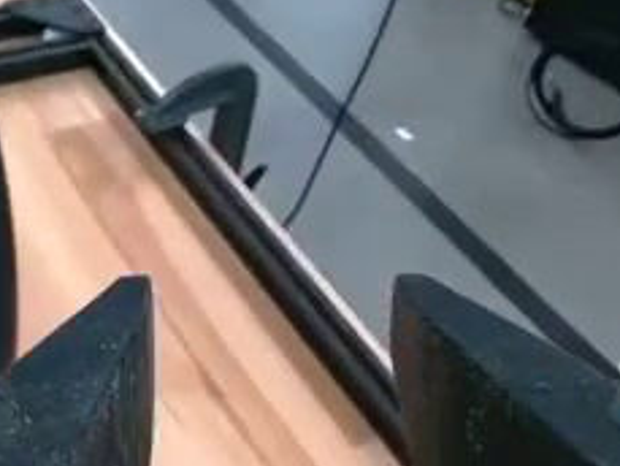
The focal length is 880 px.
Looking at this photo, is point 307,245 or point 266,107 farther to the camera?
point 266,107

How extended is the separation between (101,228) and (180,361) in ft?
0.360

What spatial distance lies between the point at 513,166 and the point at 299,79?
0.581 m

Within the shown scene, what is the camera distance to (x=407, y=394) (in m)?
0.106

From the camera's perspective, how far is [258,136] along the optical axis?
210.6cm

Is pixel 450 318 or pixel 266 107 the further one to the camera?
pixel 266 107

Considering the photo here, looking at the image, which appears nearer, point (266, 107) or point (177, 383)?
point (177, 383)

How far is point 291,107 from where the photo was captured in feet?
7.281

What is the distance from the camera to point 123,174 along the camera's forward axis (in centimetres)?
58.8

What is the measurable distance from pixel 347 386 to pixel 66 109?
28.4cm

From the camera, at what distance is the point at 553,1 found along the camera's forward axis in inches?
100.55

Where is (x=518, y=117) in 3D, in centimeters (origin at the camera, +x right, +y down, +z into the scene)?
(54.6, -31.1, 241.4)

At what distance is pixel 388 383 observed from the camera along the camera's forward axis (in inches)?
19.69

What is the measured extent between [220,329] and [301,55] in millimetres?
1966

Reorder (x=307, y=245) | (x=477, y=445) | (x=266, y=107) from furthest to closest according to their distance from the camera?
1. (x=266, y=107)
2. (x=307, y=245)
3. (x=477, y=445)

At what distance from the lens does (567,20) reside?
8.378ft

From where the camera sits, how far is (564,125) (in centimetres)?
237.1

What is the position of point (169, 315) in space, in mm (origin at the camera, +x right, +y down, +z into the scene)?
(-84, 48, 515)

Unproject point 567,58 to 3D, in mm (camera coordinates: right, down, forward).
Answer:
(731, -508, 2607)

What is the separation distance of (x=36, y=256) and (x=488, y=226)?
5.370ft

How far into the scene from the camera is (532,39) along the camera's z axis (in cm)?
274.3

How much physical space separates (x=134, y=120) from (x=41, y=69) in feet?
0.281

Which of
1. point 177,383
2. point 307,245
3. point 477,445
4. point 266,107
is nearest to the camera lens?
point 477,445
